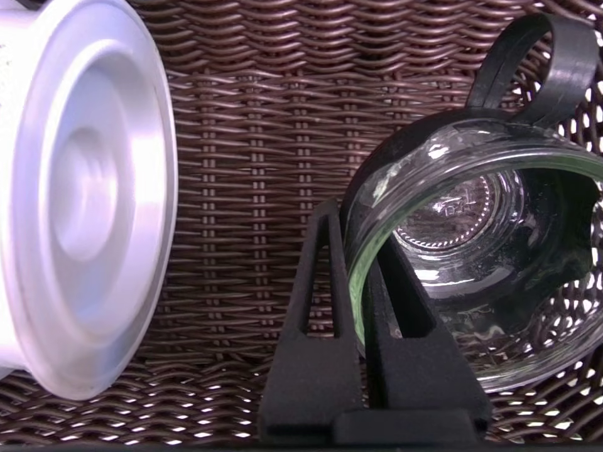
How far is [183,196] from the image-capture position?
17.6cm

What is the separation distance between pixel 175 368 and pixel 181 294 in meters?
0.031

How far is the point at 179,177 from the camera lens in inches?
6.92

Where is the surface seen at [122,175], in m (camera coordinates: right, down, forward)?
(-0.058, -0.016, 0.133)

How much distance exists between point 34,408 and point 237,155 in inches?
4.80

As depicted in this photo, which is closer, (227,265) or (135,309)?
(135,309)

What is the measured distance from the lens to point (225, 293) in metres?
0.174

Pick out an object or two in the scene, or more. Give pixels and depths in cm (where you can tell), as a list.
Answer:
- wicker floor (264, 126): 17.9 cm
- black-rimmed glass dish (508, 263)
- white roll (38, 201): 7.5 cm

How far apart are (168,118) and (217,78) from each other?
0.138 ft

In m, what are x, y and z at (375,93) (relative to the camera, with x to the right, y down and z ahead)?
(0.033, -0.059, 0.181)

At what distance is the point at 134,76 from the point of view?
0.398 ft

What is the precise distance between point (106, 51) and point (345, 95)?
0.106 metres

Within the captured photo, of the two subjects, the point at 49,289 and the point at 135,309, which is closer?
the point at 49,289

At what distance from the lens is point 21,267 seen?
74 millimetres

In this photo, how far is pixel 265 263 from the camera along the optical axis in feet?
0.575

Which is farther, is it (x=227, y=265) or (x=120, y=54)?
(x=227, y=265)

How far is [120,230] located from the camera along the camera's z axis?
131 millimetres

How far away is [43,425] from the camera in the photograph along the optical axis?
14.0 cm
